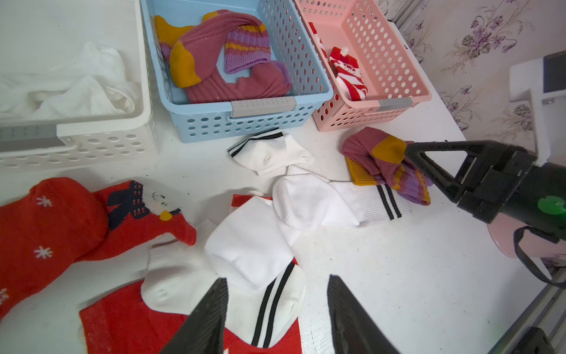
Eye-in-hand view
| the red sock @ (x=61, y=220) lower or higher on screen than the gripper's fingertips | higher |
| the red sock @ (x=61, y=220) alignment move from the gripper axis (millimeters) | left by 197, down by 28 |
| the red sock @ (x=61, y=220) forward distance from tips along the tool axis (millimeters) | 80 |
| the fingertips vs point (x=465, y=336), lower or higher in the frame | higher |
